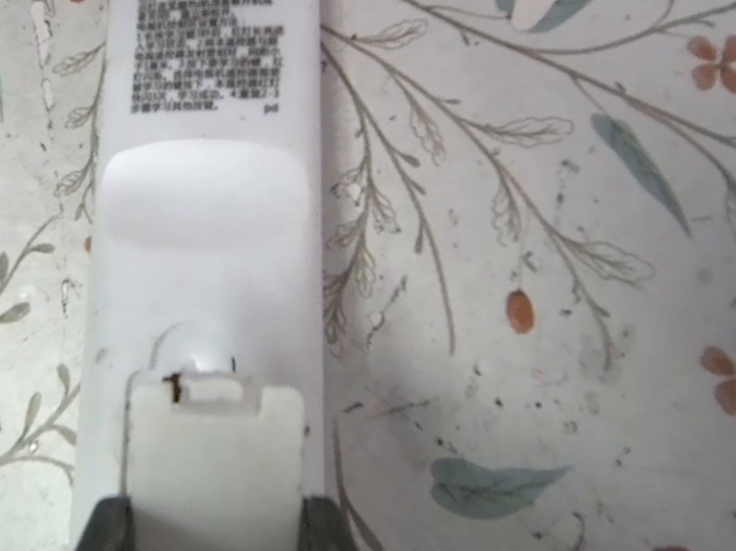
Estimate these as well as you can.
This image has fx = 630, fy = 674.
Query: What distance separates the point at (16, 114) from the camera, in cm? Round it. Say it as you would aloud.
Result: Fourteen centimetres.
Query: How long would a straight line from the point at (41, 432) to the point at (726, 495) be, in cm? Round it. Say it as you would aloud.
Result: Fourteen centimetres.
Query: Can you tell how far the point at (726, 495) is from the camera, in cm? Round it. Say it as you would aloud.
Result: Fifteen centimetres.
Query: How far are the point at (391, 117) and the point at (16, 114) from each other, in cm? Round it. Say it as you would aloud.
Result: Nine centimetres.
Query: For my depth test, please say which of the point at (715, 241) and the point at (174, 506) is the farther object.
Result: The point at (715, 241).
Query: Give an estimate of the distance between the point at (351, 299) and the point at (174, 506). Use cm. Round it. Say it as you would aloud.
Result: Six centimetres.
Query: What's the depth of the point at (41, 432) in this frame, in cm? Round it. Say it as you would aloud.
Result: Thirteen centimetres.
